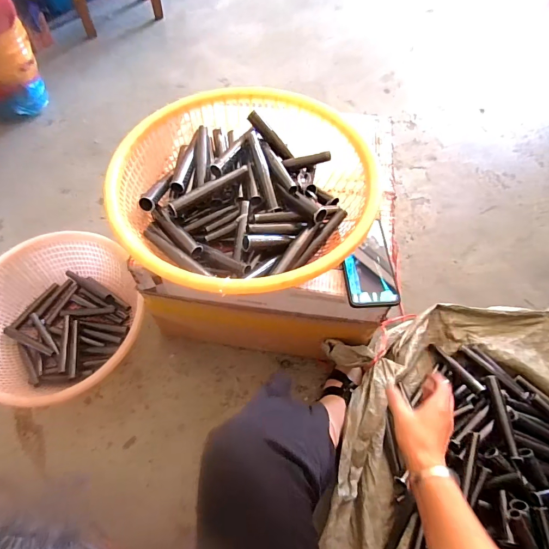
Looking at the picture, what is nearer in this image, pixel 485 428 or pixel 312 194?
pixel 312 194

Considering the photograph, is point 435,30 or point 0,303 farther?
point 435,30

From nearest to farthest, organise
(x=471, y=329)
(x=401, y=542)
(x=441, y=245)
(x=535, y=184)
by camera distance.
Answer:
(x=401, y=542) < (x=471, y=329) < (x=441, y=245) < (x=535, y=184)

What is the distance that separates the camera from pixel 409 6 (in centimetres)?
159.5

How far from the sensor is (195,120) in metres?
0.68

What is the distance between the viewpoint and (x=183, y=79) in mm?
1377

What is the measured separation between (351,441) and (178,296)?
1.358 ft

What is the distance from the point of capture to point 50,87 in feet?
4.25

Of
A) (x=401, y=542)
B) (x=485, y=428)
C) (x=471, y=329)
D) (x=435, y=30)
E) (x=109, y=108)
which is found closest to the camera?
(x=401, y=542)

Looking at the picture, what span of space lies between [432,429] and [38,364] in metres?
0.80

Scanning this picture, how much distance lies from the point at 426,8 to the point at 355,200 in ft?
4.59

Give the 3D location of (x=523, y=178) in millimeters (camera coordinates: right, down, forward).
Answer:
(671, -256, 1132)

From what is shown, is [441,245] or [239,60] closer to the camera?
[441,245]

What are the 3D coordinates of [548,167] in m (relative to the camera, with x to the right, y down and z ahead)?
(0.749, -0.289, 1.157)

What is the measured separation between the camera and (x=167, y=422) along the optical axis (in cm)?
77.5

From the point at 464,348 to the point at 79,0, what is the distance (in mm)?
1725

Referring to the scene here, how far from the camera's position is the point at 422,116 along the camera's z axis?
1.26 metres

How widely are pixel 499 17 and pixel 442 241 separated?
1.08 meters

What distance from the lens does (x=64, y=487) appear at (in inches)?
25.33

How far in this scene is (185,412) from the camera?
0.79 meters

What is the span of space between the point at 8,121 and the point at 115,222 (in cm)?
104.9

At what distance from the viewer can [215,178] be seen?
63.3 centimetres

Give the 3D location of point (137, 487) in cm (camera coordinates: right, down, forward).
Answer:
(-29.2, 45.0, 71.1)
